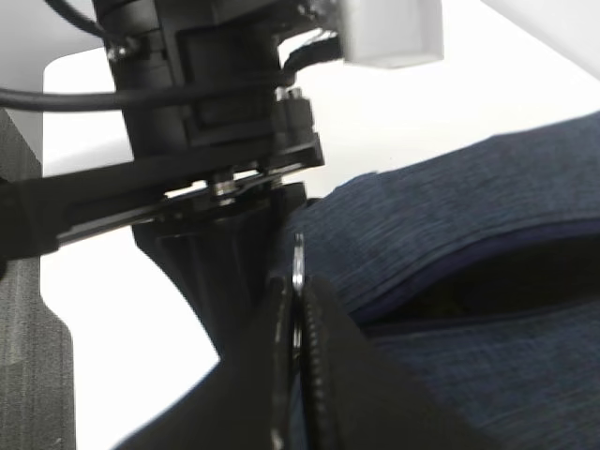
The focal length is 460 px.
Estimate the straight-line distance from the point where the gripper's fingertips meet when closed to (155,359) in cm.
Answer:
26.9

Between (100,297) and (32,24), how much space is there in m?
0.472

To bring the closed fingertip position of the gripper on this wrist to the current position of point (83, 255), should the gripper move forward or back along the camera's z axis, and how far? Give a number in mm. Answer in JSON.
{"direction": "forward", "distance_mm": 301}

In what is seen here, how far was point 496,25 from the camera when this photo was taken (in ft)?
2.045

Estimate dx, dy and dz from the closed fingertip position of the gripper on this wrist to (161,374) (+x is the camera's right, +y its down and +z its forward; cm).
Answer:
(-10.2, 9.7, 22.0)

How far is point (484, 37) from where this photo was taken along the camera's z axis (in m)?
0.606

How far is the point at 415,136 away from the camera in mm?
495

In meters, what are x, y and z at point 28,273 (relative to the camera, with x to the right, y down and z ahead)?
(-0.831, 0.199, 1.410)

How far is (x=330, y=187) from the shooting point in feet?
1.495

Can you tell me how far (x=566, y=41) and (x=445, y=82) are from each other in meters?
0.151

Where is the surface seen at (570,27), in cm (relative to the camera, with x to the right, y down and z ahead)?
(31.3, -21.0, 54.1)

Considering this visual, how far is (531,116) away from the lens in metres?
0.497

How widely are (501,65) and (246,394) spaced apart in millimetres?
590

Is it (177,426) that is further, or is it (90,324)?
(90,324)

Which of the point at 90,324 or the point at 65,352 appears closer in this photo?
the point at 90,324

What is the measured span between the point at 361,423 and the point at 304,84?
0.550m

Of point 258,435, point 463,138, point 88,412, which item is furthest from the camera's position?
point 463,138

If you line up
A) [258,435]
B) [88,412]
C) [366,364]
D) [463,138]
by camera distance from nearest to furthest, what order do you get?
[258,435], [366,364], [88,412], [463,138]

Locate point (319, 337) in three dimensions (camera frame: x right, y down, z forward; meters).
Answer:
(0.003, 0.024, 0.086)

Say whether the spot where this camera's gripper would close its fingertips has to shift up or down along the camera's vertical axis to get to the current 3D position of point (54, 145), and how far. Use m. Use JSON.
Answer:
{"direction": "up", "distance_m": 0.097}

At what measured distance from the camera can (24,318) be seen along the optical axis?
130.5 centimetres

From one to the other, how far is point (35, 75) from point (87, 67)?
0.420 ft

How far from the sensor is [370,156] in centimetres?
48.2

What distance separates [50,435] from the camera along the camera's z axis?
3.589 ft

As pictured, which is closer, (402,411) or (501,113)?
(402,411)

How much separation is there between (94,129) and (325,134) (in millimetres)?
273

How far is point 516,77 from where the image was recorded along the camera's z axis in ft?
1.789
